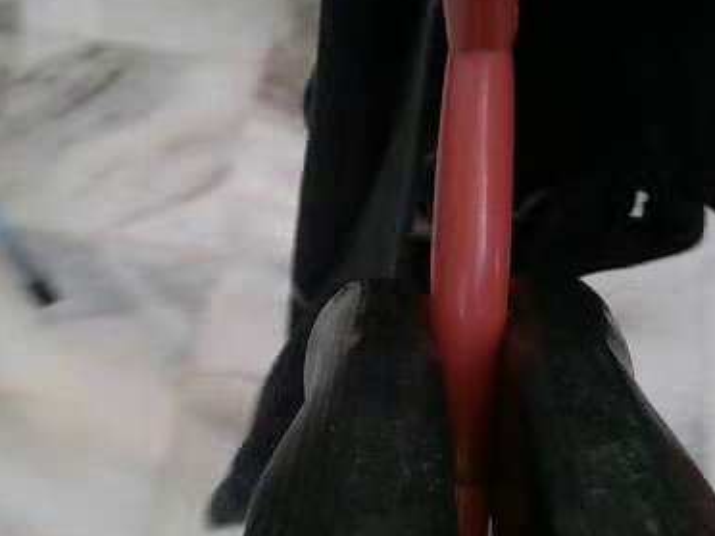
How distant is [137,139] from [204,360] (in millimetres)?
306

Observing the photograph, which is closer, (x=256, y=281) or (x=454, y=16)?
(x=454, y=16)

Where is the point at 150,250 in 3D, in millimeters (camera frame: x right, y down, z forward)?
(-239, -20, 915)

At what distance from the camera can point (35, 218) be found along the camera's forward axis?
92.9 centimetres

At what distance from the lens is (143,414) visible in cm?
84.2

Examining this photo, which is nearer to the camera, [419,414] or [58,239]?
[419,414]

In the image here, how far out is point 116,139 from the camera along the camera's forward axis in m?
0.980

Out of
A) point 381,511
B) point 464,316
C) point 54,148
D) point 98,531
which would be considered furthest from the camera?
point 54,148

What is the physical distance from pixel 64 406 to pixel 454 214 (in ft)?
2.744

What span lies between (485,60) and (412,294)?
1.08 inches

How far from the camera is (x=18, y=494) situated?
2.671ft

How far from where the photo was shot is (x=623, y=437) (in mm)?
60

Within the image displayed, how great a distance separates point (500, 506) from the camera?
0.068 m

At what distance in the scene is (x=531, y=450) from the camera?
2.47 inches

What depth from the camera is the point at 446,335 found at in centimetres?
8.1

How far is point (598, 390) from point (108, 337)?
2.828ft

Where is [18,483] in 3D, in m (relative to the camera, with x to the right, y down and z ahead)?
(-0.350, 0.223, 0.818)

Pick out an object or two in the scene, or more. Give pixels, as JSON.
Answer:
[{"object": "red hanger", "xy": [473, 168]}]
